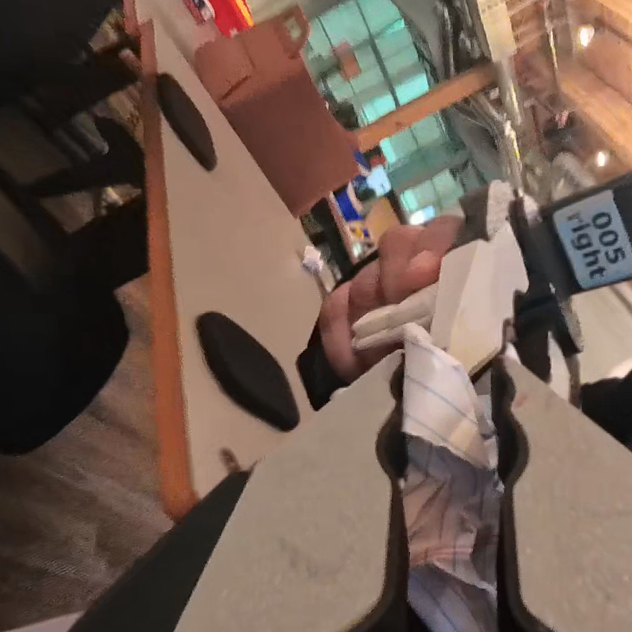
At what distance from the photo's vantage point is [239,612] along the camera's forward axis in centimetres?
7.1

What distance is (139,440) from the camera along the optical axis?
1.955 m

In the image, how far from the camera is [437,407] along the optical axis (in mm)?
119

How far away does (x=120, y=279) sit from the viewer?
1667mm

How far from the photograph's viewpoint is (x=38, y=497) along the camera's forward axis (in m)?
1.478

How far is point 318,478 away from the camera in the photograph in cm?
9.2
